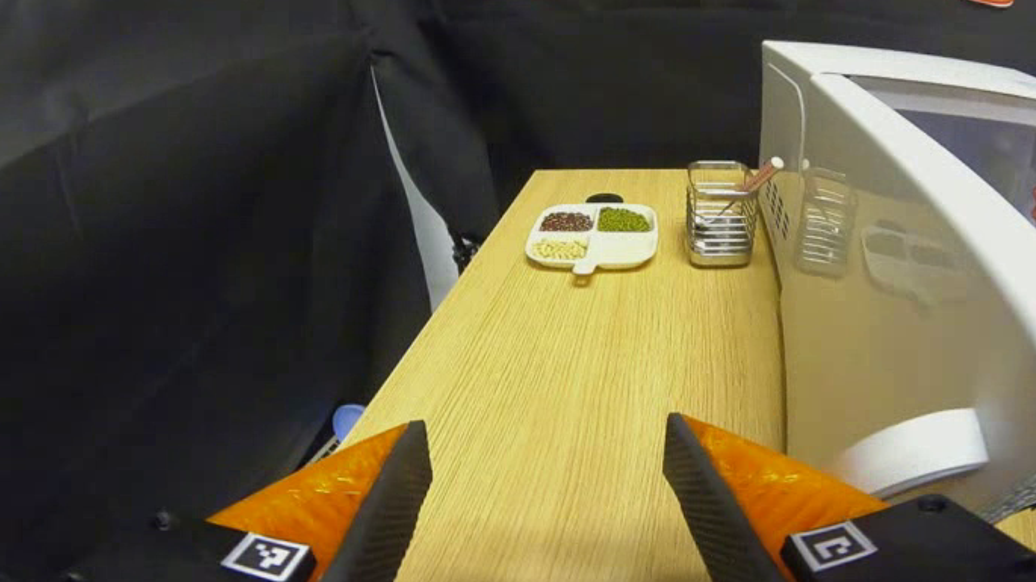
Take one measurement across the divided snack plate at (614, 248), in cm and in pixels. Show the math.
Real size ≈ 16.3 cm
Edge pixels: (528, 238), (657, 238)
Apparent size = 657 − 528 = 129 px
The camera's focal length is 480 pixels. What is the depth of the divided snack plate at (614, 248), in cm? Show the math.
Distance = focal length × real size ÷ apparent size = 480 × 16.3 ÷ 129 = 60.7 cm
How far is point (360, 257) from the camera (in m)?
0.942
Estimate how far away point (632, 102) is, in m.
0.842
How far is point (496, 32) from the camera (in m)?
0.854
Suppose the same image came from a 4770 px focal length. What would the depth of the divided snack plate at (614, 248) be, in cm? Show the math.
Distance = focal length × real size ÷ apparent size = 4770 × 16.3 ÷ 129 = 602.7 cm
